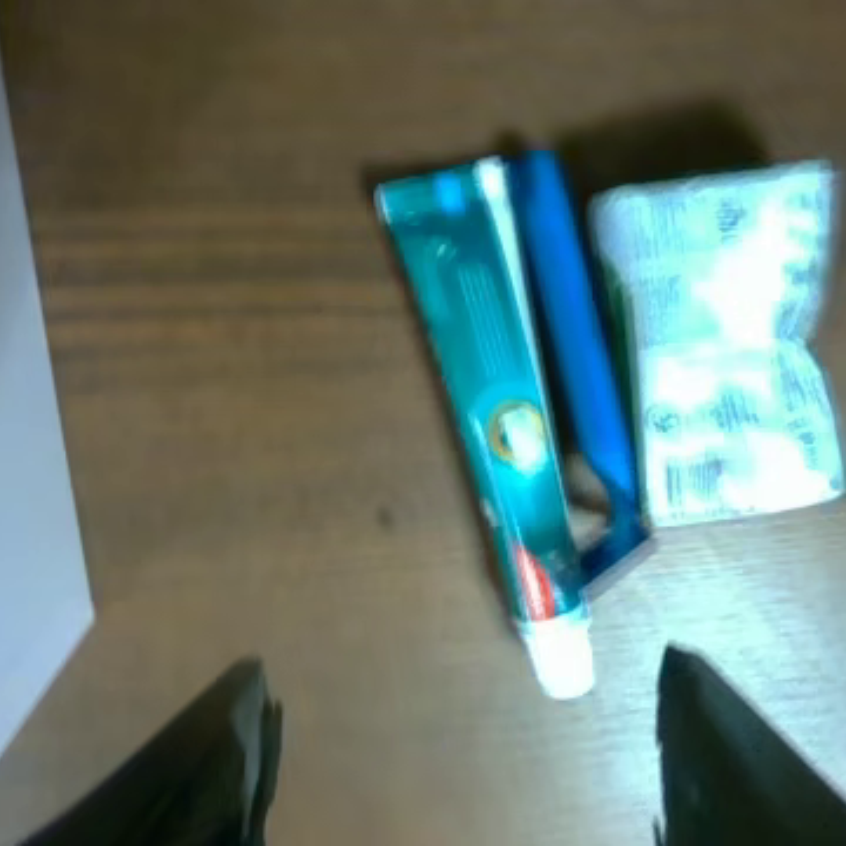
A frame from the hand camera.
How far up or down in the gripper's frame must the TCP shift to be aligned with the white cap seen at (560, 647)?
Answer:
Down 75 millimetres.
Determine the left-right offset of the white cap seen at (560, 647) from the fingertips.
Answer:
Right 34 millimetres.
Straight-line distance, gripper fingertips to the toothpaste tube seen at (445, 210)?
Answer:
Roughly 134 millimetres.
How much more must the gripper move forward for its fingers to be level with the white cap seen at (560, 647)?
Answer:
Roughly 96 millimetres.
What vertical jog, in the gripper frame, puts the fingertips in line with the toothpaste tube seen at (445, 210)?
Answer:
Up 39 millimetres.
